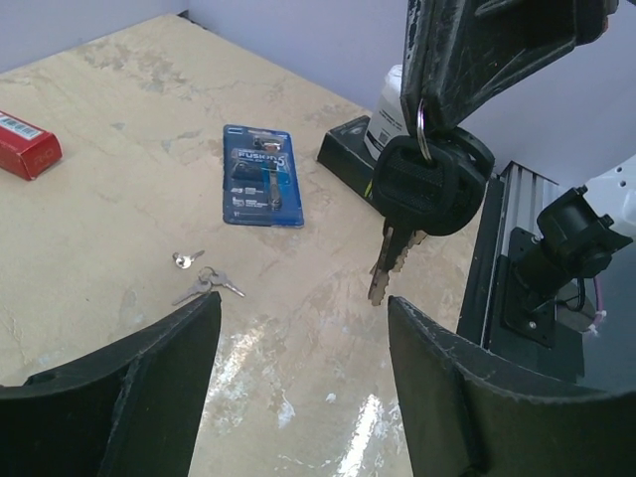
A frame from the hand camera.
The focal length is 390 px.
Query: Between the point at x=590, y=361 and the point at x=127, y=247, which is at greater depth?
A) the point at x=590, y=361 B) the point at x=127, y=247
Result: A
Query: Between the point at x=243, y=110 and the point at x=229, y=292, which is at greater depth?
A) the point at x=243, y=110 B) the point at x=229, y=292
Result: A
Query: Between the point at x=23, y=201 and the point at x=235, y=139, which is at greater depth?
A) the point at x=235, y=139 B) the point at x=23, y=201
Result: A
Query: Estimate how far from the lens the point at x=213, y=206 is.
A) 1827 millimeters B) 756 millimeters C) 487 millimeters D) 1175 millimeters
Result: C
